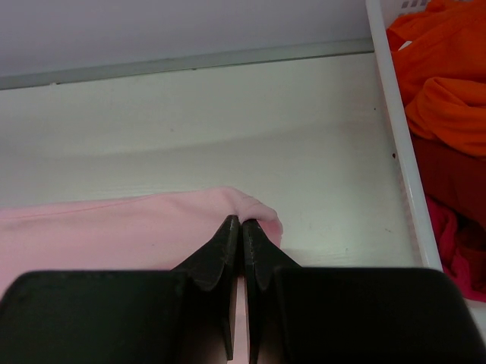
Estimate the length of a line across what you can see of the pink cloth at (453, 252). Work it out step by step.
Physical span ≈ 8.2 cm
Endpoints: (433, 200), (471, 299)
Span in the image = √((471 − 433)² + (299 − 200)²) = 106 px
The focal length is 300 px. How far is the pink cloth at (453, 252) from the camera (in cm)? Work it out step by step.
Depth = focal length × physical span / span in the image = 300 × 8.2 / 106 = 23.2 cm
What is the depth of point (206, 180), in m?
0.38
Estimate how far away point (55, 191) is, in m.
0.40
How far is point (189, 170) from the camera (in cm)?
38.6
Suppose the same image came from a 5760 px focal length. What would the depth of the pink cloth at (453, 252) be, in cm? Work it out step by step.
Depth = focal length × physical span / span in the image = 5760 × 8.2 / 106 = 445.6 cm
